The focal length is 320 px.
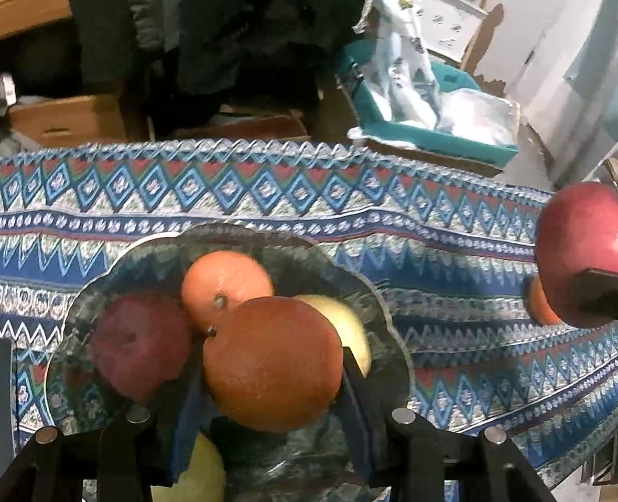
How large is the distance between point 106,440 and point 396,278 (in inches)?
9.58

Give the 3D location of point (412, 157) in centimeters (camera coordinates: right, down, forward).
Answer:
(17.5, -15.6, 50.5)

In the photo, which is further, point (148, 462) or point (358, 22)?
point (358, 22)

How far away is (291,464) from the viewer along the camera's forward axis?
19.1 centimetres

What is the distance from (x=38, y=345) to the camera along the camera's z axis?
189mm

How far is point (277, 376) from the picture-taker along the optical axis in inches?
3.35

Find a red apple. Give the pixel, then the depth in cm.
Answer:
(140, 342), 16.6 cm

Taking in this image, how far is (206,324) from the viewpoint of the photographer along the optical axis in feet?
0.655

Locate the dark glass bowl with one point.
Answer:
(386, 332)

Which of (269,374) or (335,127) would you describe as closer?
(269,374)

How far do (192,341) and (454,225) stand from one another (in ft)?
0.981

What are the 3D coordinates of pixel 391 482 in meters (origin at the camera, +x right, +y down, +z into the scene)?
(0.022, 0.055, 0.062)

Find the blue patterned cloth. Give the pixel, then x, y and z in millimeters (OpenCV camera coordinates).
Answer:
[218,191], at (-84, -57, 290)

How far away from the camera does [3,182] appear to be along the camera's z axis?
0.222 m

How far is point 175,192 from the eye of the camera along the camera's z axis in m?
0.276

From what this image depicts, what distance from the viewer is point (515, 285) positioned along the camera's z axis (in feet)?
1.123

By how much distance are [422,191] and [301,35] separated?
1.149 feet

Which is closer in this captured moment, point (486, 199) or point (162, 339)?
point (162, 339)

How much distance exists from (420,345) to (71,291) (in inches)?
11.72

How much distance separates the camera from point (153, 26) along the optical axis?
355mm
